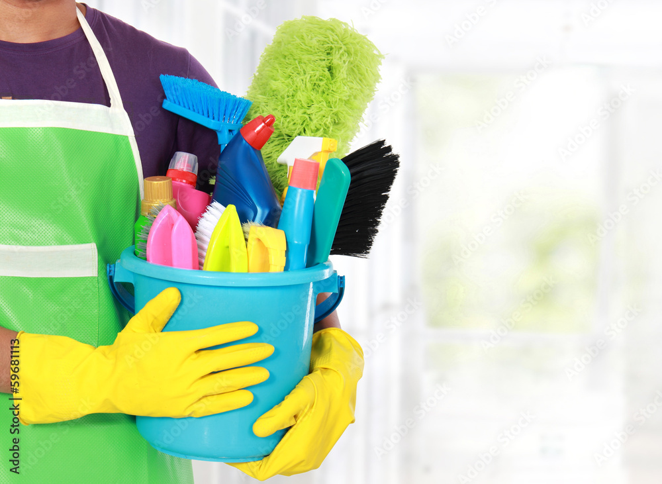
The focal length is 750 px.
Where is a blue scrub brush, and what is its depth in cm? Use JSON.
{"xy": [205, 105], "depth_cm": 100.0}
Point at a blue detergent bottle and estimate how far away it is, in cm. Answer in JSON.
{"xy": [247, 175], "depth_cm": 88.0}
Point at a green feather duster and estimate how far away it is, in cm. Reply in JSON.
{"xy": [314, 85], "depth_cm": 99.2}
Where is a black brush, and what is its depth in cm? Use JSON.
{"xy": [365, 198], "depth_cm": 95.0}
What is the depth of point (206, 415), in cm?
82.1
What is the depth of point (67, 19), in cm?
99.0
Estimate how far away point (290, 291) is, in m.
0.813
